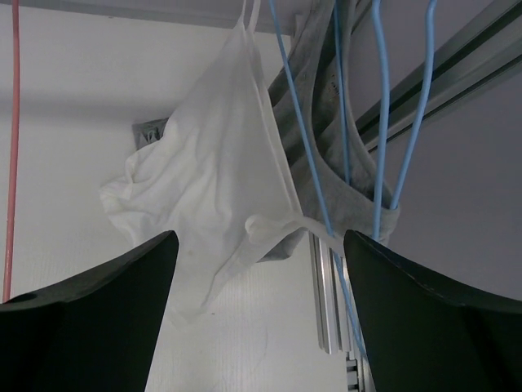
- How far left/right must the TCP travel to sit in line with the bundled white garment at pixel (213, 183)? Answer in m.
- About 0.072 m left.
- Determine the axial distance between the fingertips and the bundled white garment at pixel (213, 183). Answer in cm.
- About 24.1 cm along the axis.
